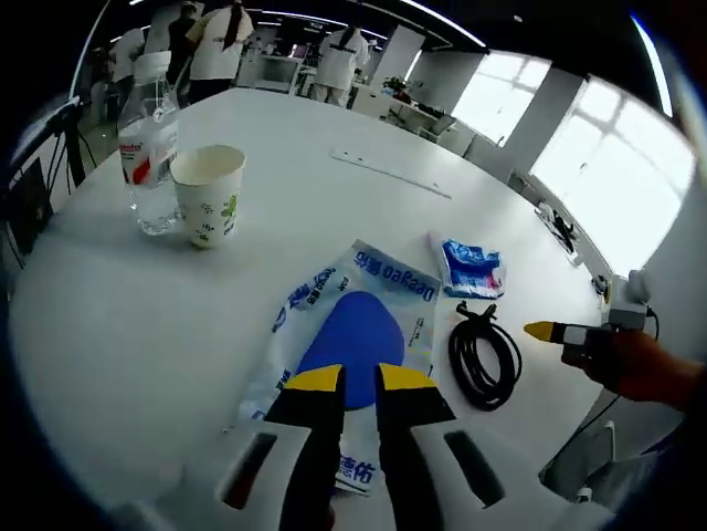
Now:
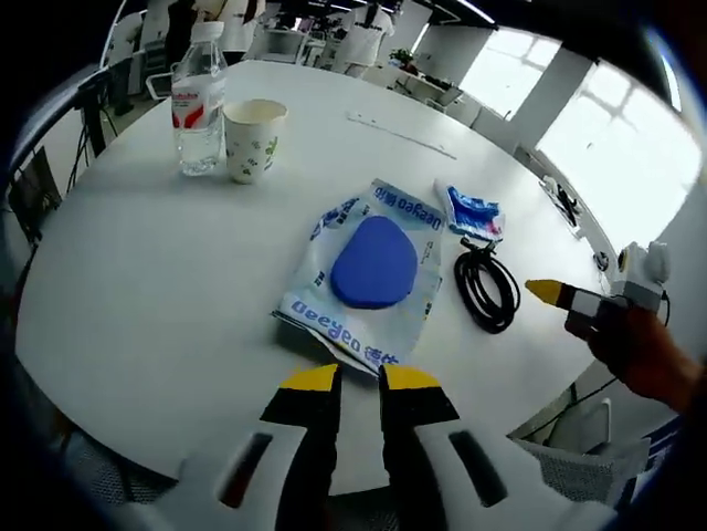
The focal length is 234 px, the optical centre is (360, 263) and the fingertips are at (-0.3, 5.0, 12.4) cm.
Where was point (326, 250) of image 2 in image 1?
[293, 342]
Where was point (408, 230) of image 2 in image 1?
[393, 306]
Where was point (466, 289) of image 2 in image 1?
[461, 366]
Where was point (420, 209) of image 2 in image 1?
[409, 278]
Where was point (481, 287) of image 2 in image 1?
[477, 361]
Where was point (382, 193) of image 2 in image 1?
[365, 258]
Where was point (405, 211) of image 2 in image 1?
[392, 281]
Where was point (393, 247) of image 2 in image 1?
[375, 329]
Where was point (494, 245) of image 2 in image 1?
[494, 306]
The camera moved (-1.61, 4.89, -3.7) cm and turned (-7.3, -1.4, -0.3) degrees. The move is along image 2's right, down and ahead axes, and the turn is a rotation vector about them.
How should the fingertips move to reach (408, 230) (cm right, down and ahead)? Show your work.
Match in image 1: (393, 306)
Lens distortion: small
Corrected for the turn = (393, 306) rotated by (7.3, 1.4, 0.3) degrees = (398, 276)
Shift in y = 276 - 230 = 46 px
Pixels from centre = 276 - 263 = 13 px
Depth = (focal length × move down - pixels from centre × move ahead) / shift = (234 × 4.89 - 13 × (-3.7)) / 46 = (1144.26 - (-48.1)) / 46 = 1192.36 / 46 = 25.9 cm
Right of the camera ≈ 5.4 cm
Down from the camera ≈ -3.8 cm
Offset = (right, down, depth) - fingertips = (5.4, -3.8, 25.9) - (-0.3, 5.0, 12.4) = (5.7, -8.8, 13.5) cm
Would closing now pinch that exact spot? no
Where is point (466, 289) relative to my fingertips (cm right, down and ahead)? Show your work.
Match in image 1: (461, 366)
Lens distortion: too large to triangulate
Depth ≈ 24.5 cm
Right of the camera ≈ 12.0 cm
Down from the camera ≈ 2.9 cm
Offset = (right, down, depth) - fingertips = (12.0, 2.9, 24.5) - (-0.3, 5.0, 12.4) = (12.3, -2.1, 12.1) cm
Would closing now pinch that exact spot? no
